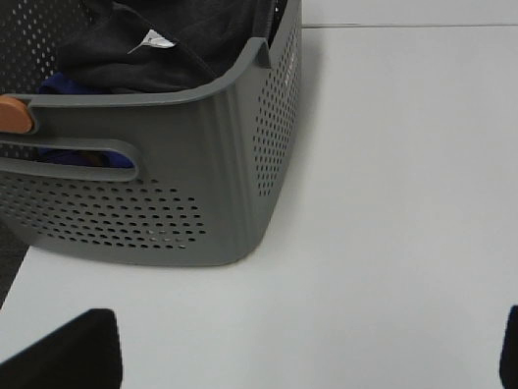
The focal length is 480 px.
### Question for the scene: gripper goes 20 centimetres ahead in its facing direction — is the towel at pixel column 147, row 49 still beyond it? True or false?
True

### Robot, how far forward along the tool axis is the grey perforated basket at pixel column 196, row 168 from your fingertips, in cm? No need to be exact. Write numbers in words.
Twenty-one centimetres

### Estimate the vertical offset, in the gripper's own frame, from the end-effector axis to the towel at pixel column 147, row 49. Use cm. No need to be exact. Write numbers in words.
Up by six centimetres

### Is the towel at pixel column 147, row 49 on the left or right of the gripper as seen in the photo?
Left

### How far is the grey perforated basket at pixel column 196, row 168 laterally from where the fingertips are, in cm? No need to be exact. Write numbers in words.
Left by seven centimetres

